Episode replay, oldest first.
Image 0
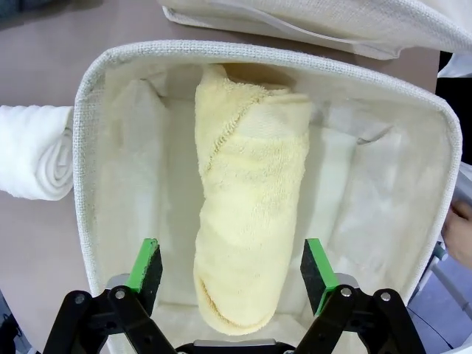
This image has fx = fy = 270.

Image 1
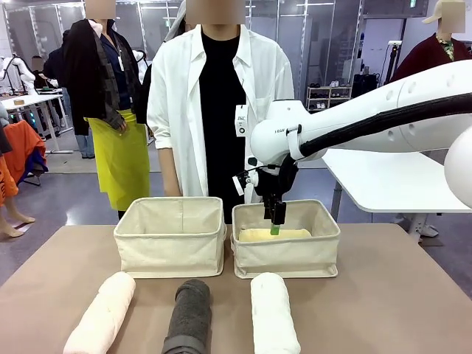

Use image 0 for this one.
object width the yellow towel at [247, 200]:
6.2 centimeters
